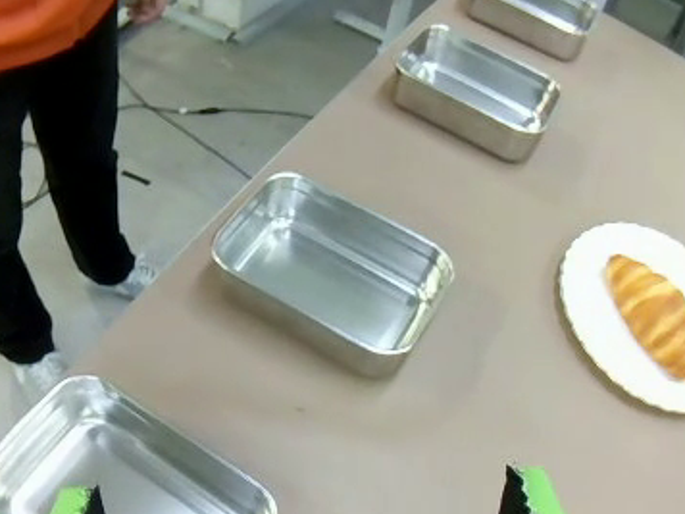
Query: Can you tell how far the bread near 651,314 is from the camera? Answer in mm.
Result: ~628 mm
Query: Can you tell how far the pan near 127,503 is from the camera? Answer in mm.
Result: ~456 mm
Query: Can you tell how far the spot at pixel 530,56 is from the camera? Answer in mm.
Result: ~916 mm
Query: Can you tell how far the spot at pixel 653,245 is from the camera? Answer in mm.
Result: ~714 mm
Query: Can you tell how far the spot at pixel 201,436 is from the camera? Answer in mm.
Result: ~504 mm
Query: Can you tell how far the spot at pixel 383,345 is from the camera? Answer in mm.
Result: ~584 mm
